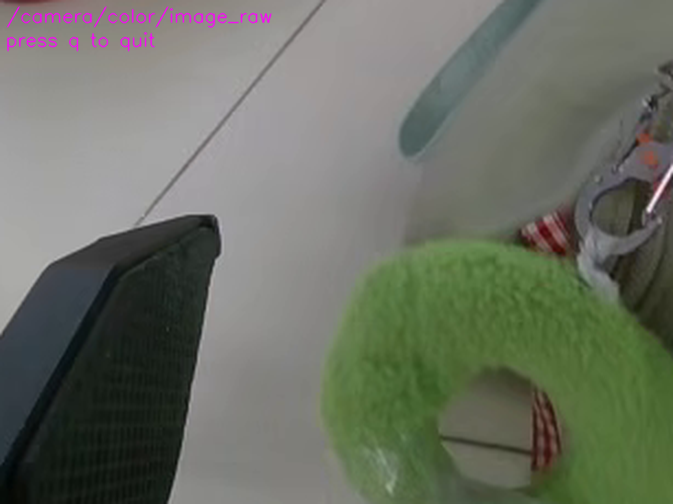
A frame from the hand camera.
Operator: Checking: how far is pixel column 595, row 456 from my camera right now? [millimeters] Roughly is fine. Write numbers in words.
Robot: one hundred forty millimetres
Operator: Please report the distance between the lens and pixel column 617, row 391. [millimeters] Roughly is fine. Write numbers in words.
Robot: one hundred thirty-five millimetres
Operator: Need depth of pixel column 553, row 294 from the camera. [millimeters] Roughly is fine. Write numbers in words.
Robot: one hundred thirty-four millimetres
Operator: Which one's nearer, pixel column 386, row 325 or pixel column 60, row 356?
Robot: pixel column 60, row 356
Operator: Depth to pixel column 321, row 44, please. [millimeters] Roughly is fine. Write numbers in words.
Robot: three hundred eighty-five millimetres
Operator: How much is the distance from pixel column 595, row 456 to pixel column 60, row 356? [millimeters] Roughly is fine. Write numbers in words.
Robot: ninety-nine millimetres
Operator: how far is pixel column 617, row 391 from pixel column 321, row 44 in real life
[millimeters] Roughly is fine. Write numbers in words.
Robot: two hundred eighty millimetres
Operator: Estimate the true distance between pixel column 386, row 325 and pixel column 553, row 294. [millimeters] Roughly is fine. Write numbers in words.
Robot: twenty-seven millimetres
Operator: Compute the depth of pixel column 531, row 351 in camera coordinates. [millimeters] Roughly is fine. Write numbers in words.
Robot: one hundred thirty-six millimetres
